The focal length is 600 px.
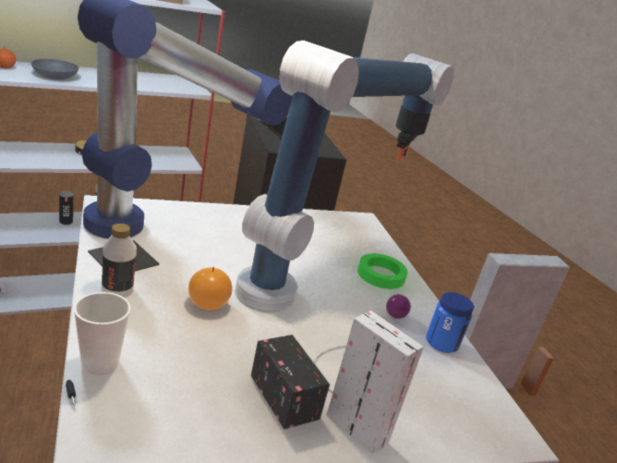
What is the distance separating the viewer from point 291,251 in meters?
1.08

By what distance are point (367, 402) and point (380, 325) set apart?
117 millimetres

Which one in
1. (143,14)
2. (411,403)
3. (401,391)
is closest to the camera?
(401,391)

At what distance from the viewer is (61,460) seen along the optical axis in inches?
29.64

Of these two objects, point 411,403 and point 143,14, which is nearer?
point 411,403

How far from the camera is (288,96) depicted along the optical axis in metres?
1.32

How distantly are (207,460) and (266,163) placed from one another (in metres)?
1.64

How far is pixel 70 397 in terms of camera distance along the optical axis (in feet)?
2.77

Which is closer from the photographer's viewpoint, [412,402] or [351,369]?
[351,369]

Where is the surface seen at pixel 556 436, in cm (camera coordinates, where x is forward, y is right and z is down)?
(238.8, 99.9, 82.6)

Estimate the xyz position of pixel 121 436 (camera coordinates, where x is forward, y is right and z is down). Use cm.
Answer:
(80.4, -25.4, 27.9)

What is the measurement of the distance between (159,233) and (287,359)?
1.753 feet

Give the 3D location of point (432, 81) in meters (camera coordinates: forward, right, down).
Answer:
(1.326, 0.276, -0.332)

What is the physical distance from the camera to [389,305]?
117.5cm

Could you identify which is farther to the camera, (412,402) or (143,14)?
(143,14)

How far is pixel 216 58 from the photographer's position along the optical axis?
120.3 cm

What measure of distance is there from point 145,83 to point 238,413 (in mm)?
1679

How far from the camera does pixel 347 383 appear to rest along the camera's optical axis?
34.24 inches

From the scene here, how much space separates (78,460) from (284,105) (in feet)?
2.75

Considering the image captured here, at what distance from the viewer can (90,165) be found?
3.973 feet

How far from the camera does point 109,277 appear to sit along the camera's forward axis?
105.0 centimetres

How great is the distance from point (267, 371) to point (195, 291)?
232 mm

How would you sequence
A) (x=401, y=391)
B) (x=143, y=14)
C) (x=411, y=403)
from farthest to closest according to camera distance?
1. (x=143, y=14)
2. (x=411, y=403)
3. (x=401, y=391)
